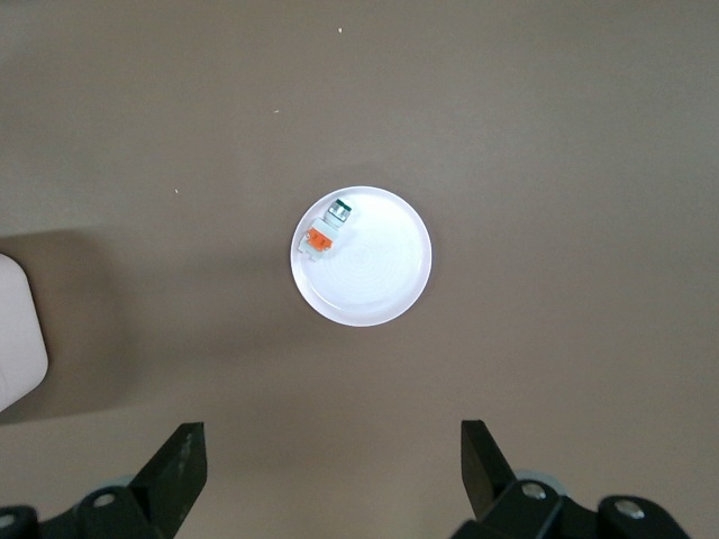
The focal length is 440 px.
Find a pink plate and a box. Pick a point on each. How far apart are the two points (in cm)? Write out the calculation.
Pink plate: pixel (394, 282), depth ≈ 59.0 cm
Box: pixel (17, 330), depth ≈ 53.9 cm
Offset in the image plane ≈ 48.0 cm
Depth offset = 59.0 − 53.9 = 5.1 cm
Straight-line distance = √(offset in the image plane² + depth offset²) = √(48.0² + 5.1²) = 48.3 cm
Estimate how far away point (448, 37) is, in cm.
54.8
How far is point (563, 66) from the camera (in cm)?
55.4
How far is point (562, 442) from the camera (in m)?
0.628
